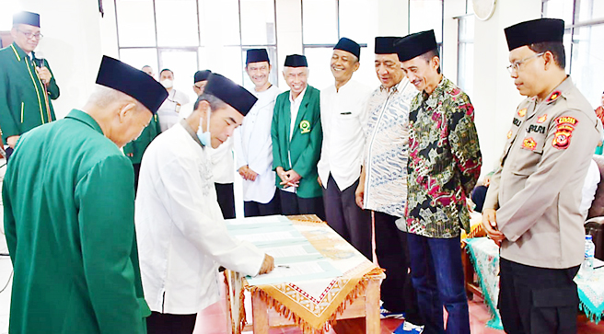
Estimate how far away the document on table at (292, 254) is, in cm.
212.3
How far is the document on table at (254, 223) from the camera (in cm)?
268.0
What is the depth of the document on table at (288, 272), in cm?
188.1
